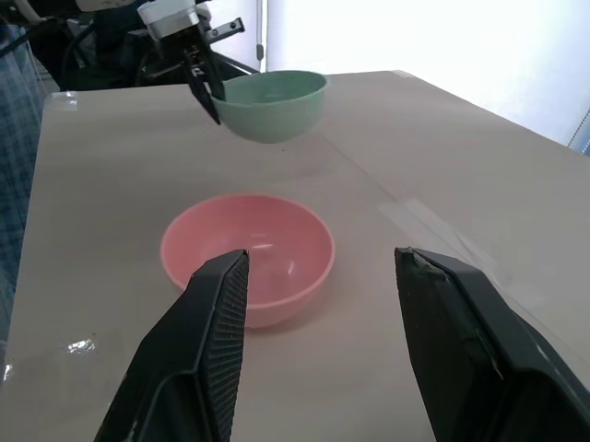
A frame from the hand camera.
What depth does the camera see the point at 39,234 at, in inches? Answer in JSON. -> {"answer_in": 14}
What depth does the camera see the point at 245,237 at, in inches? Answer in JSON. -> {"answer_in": 13}
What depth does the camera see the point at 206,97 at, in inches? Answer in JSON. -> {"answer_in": 15}
